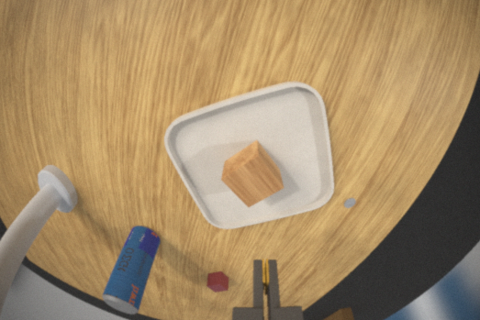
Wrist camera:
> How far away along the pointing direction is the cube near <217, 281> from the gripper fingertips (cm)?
10.6 centimeters
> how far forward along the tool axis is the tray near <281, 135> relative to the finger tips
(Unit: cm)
12.4 centimeters
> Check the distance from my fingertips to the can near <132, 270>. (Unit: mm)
201 millimeters
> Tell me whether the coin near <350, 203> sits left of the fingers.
no
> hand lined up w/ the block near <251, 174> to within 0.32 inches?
no
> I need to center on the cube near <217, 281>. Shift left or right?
left
